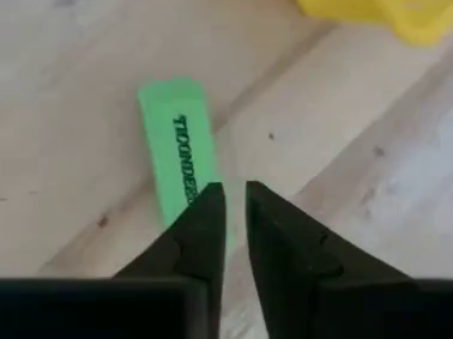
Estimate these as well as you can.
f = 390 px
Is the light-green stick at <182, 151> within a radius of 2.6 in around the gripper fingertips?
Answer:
yes
